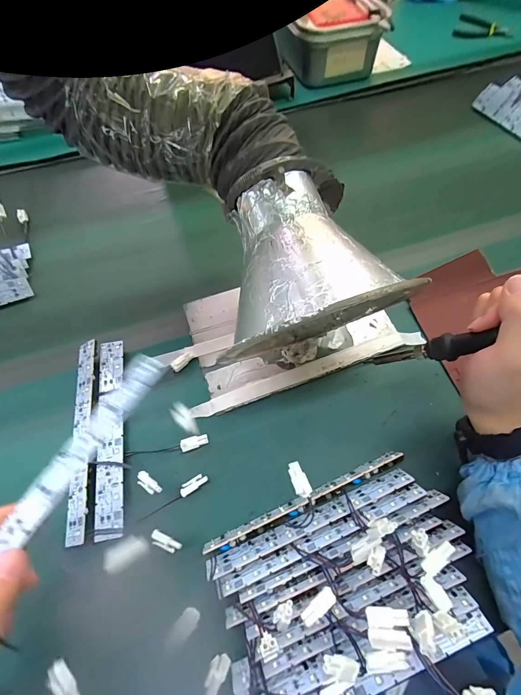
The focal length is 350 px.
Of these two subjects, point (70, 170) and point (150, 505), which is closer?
point (150, 505)

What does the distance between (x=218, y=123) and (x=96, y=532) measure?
348 mm

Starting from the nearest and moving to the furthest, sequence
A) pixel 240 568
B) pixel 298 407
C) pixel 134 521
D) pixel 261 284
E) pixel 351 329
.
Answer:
pixel 261 284 → pixel 240 568 → pixel 134 521 → pixel 298 407 → pixel 351 329

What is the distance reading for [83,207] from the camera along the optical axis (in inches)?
21.65

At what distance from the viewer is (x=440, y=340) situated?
0.273 meters

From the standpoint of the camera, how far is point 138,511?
0.310 meters

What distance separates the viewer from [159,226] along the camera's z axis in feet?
1.675

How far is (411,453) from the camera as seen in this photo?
33.3 cm

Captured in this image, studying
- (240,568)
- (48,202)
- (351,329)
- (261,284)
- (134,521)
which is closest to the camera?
(261,284)

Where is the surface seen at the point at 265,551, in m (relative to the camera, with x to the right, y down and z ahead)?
(0.004, 0.168, 0.285)

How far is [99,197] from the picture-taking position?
56.7cm

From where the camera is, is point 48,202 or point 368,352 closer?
point 368,352

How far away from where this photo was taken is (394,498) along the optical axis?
1.001 ft

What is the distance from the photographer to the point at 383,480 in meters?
0.316

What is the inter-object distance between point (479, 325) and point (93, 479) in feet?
1.140

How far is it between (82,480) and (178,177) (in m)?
0.283

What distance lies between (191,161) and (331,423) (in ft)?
0.891

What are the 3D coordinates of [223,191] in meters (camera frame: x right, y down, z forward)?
(-0.030, -0.129, 0.286)

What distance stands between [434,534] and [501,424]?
0.112 metres

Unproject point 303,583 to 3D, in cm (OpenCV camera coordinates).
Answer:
(3.4, 18.7, 27.6)

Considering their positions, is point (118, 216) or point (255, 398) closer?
point (255, 398)

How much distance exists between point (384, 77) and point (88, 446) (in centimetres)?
85.1

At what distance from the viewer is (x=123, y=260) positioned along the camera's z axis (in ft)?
1.613
